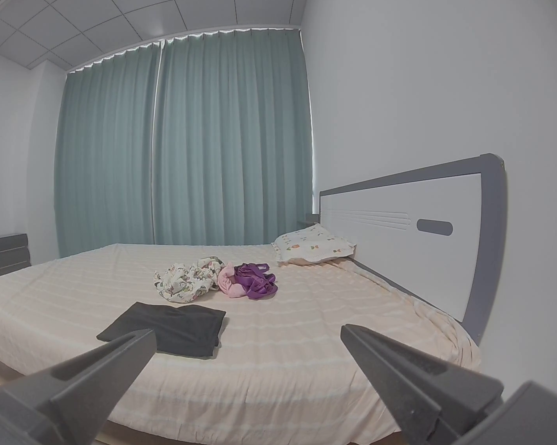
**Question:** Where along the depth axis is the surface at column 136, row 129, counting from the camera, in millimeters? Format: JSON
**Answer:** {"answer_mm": 1821}

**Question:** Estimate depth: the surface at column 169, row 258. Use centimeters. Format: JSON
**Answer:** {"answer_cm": 119}

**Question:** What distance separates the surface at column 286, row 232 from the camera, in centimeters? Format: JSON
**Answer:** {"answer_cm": 215}

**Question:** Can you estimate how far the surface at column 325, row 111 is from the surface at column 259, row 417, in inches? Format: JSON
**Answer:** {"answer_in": 74}

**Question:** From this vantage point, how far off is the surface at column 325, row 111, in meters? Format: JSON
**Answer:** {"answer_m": 1.60}

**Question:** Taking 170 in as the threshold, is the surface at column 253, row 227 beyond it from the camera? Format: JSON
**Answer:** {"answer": false}

